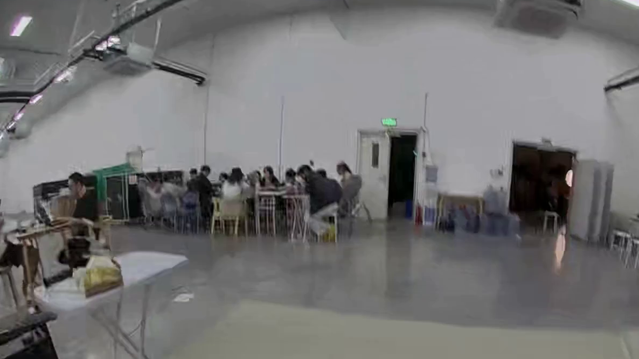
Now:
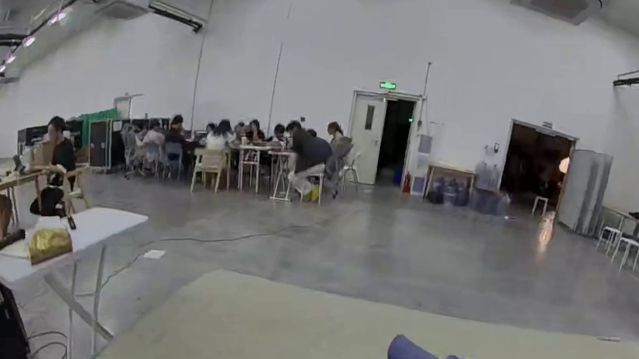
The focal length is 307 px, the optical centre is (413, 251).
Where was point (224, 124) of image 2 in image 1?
[237, 172]
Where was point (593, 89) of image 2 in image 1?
[585, 98]
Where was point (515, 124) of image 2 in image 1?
[516, 144]
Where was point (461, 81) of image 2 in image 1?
[458, 109]
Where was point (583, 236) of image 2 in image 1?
[596, 245]
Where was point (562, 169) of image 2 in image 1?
[568, 182]
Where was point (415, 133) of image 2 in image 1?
[420, 165]
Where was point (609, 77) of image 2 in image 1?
[599, 84]
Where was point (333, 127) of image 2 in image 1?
[341, 167]
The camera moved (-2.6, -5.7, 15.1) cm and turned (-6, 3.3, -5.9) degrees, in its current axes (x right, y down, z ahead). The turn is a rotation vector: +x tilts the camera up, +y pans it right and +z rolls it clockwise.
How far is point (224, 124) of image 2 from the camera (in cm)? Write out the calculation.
In image 1: (237, 172)
Lens distortion: too large to triangulate
Depth ≈ 405.3 cm
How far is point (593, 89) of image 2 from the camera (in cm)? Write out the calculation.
In image 1: (585, 98)
Lens distortion: too large to triangulate
Depth ≈ 577.2 cm
